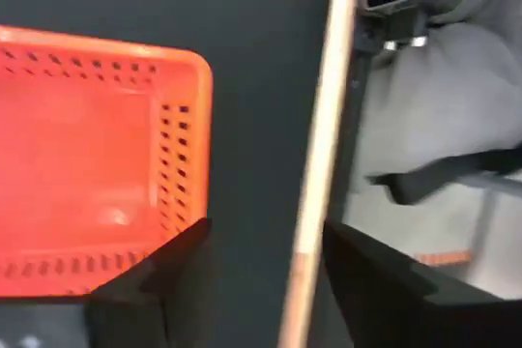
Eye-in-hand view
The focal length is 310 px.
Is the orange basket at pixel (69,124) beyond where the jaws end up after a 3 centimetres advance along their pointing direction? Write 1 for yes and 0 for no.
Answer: 1
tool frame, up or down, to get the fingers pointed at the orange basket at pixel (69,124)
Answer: up
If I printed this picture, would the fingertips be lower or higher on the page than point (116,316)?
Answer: higher
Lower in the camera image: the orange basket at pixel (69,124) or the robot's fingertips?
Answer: the robot's fingertips
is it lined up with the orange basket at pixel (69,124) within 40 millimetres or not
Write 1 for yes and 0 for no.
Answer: 0
